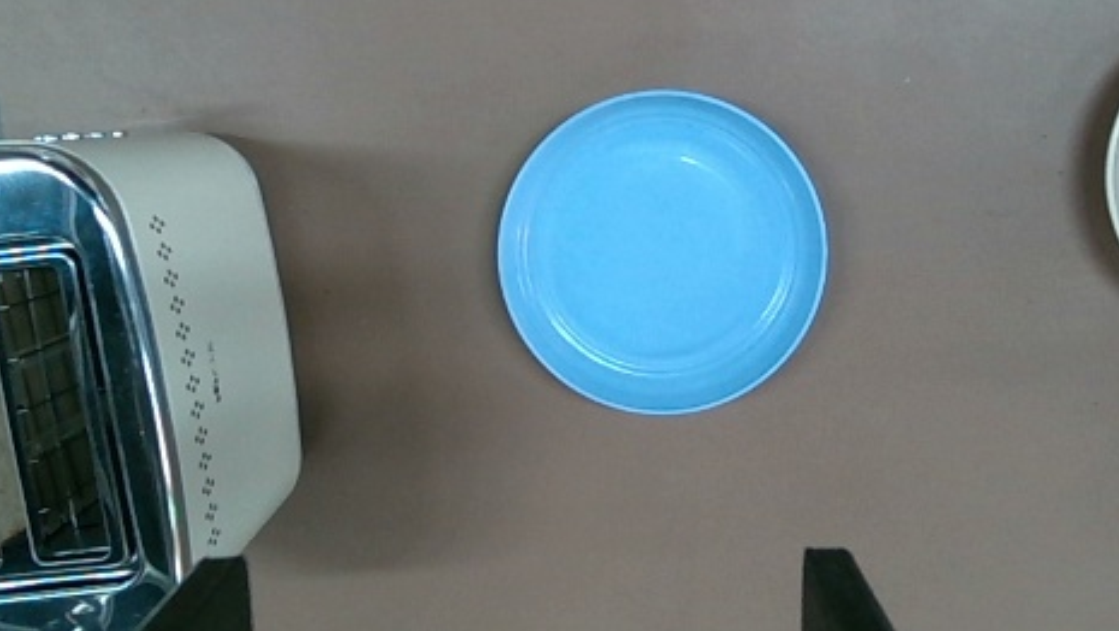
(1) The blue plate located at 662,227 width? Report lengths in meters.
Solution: I'd say 0.200 meters.
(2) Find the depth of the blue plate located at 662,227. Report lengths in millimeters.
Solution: I'd say 579 millimeters.
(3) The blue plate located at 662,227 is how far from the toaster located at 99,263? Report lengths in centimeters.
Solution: About 31.1 centimeters.
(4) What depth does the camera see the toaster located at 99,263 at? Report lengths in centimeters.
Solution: The depth is 41.2 centimeters.
